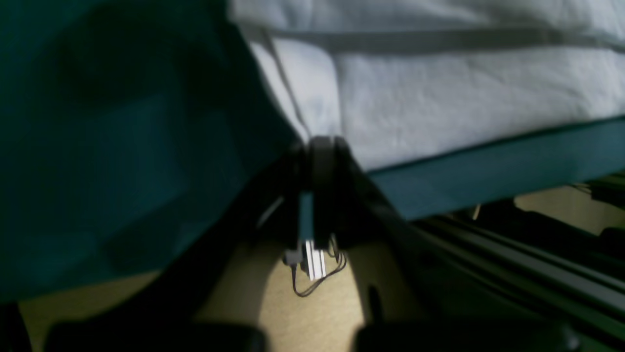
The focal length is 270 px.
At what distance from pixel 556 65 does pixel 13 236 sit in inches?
11.53

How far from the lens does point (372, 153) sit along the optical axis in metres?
0.14

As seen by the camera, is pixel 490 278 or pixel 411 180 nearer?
pixel 411 180

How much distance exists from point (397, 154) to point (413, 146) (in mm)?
11

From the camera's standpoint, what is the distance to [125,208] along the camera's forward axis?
107 millimetres

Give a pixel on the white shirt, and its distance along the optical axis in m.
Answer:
[439,107], 0.147 m

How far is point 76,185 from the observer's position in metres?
0.10

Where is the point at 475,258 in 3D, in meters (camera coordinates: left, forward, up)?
(-0.157, 0.263, -0.080)

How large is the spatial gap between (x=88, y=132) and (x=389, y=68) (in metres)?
0.13

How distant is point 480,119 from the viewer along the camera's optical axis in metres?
0.16

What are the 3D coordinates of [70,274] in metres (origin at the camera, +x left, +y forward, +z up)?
(0.100, 0.106, -0.039)

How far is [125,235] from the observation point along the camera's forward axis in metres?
0.11

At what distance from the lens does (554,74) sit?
0.17m

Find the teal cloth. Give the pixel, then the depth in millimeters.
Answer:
(121, 147), 103 millimeters

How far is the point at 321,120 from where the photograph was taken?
0.12m

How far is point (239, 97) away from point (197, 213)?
0.05m

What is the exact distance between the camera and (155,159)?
0.353 ft

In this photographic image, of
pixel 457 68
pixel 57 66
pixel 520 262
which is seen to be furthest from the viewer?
pixel 520 262

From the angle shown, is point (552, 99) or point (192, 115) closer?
point (192, 115)
